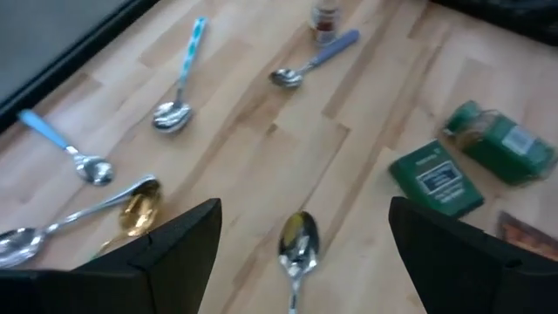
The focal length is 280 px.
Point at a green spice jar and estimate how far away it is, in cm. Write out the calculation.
Location: (493, 139)
Endpoints: (485, 166), (515, 122)
Size in pixels = sqrt((515 - 485)^2 + (166 - 122)^2) = 53 px
Real size ≈ 5.5 cm
Depth = focal length * real size / size in pixels = 280 * 5.5 / 53 = 29.1 cm
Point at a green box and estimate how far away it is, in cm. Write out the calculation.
Location: (434, 183)
Endpoints: (410, 153), (460, 216)
Size in pixels = sqrt((460 - 410)^2 + (216 - 153)^2) = 80 px
Real size ≈ 7.9 cm
Depth = focal length * real size / size in pixels = 280 * 7.9 / 80 = 27.6 cm
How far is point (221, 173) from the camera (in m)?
0.326
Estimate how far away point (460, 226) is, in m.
0.079
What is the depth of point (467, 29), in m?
0.421
